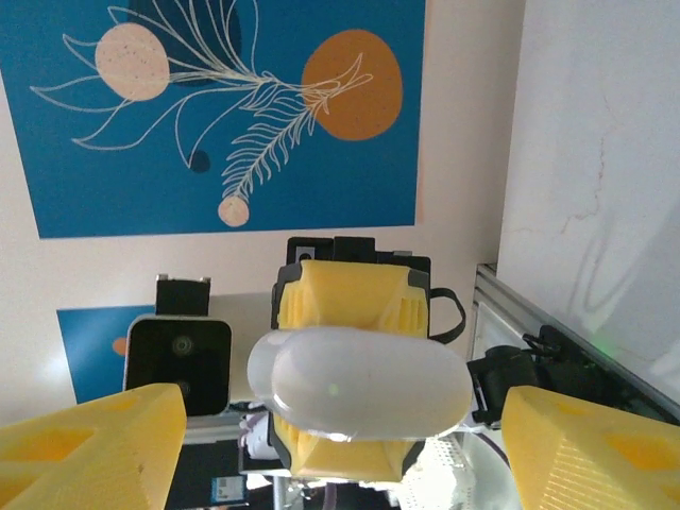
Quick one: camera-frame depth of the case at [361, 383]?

Estimated at 0.088 metres.

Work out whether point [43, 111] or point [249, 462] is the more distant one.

Point [43, 111] sits farther back.

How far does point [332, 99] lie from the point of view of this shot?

It's roughly 0.645 metres from the lens.

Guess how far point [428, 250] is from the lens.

That's 0.741 metres.

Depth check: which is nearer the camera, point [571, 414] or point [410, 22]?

I'd say point [571, 414].

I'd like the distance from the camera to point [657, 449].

That's 0.068 metres.

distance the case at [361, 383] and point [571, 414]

Around 0.040 metres, point to point.

